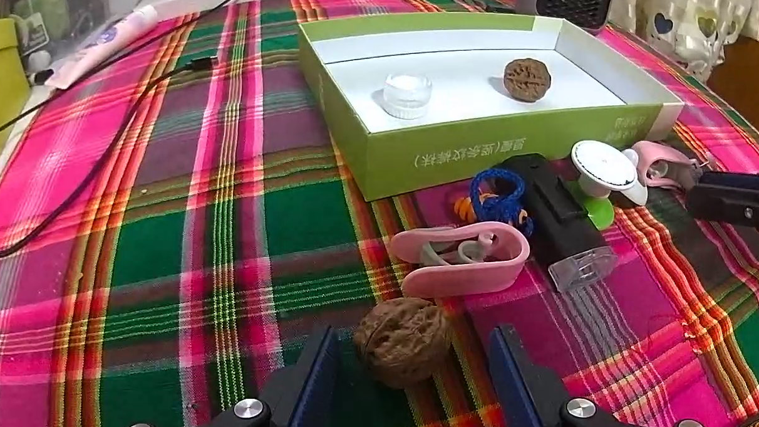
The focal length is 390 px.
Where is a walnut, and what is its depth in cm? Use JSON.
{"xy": [404, 340], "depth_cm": 10.6}
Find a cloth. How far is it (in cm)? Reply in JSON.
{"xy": [227, 229], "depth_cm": 15.3}
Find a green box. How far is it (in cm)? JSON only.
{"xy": [585, 96], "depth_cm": 26.6}
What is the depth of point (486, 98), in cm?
24.0
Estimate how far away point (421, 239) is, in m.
0.141
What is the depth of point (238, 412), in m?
0.071
